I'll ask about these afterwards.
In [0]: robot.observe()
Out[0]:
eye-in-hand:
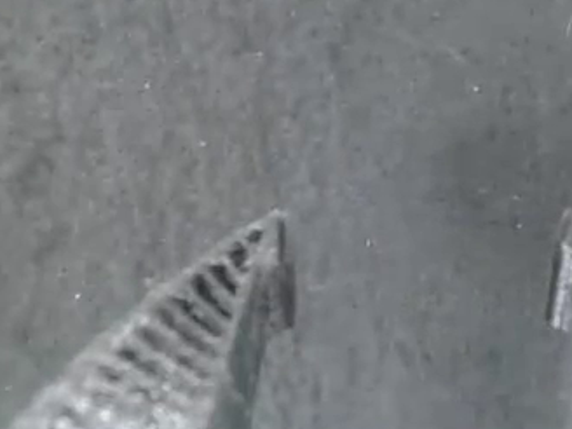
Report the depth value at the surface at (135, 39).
About 18.1 cm
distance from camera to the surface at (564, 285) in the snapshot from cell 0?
About 11.4 cm
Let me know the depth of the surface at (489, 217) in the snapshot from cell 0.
About 16.0 cm
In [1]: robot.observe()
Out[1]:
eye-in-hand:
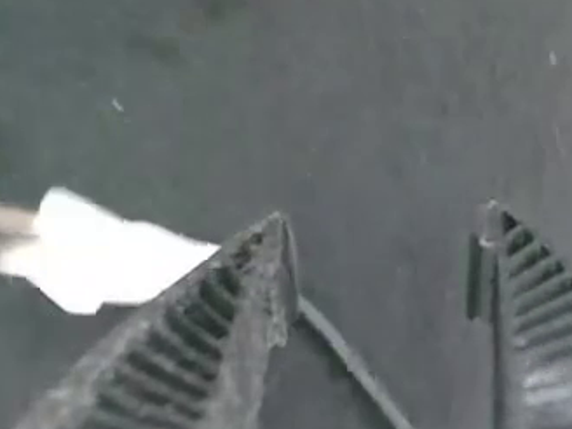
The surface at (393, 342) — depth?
About 18.9 cm
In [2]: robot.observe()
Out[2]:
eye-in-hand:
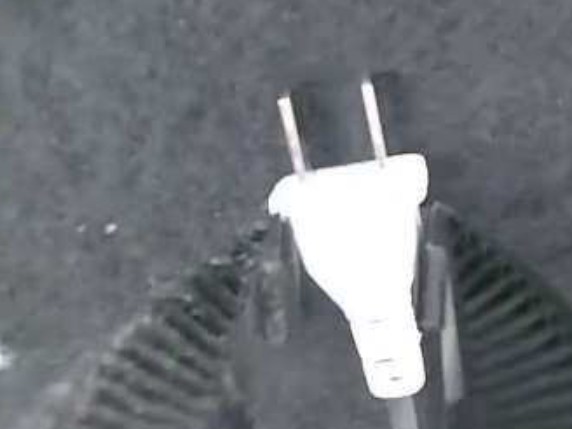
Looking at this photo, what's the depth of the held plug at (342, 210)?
About 11.9 cm
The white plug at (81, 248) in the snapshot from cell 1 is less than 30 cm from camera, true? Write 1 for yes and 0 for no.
1
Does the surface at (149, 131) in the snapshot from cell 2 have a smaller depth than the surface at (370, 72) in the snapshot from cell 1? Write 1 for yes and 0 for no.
1
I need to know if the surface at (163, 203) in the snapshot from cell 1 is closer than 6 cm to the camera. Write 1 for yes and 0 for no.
0
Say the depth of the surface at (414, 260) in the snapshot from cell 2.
About 12.3 cm
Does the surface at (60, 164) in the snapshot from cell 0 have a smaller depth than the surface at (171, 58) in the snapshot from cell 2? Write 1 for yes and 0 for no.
0
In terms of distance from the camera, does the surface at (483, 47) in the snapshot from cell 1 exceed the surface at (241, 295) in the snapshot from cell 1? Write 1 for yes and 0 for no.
1
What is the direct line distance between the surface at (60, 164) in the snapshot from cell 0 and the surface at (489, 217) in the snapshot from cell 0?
About 9.6 cm
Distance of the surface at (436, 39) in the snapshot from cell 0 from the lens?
About 16.4 cm
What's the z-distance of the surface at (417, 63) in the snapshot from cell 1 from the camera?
About 18.1 cm
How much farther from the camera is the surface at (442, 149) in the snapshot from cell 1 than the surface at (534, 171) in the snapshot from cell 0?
3.1 cm
